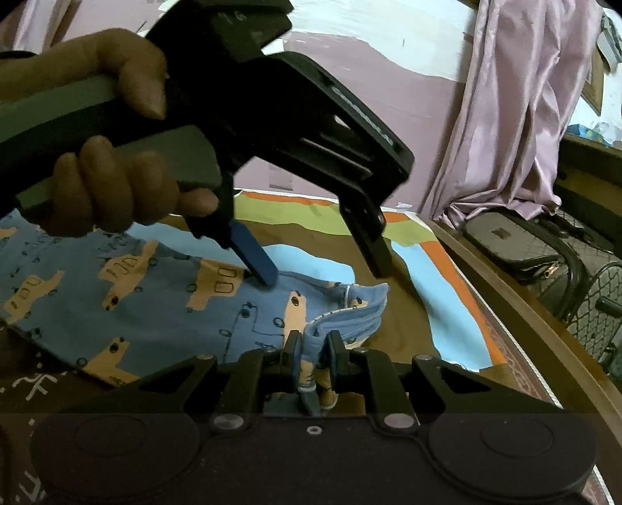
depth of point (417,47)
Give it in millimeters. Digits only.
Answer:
427
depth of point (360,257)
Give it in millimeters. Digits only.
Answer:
333
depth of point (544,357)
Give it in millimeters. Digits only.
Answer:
240
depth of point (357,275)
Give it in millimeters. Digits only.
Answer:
298
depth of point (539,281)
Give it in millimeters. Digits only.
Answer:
325
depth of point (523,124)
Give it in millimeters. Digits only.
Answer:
370
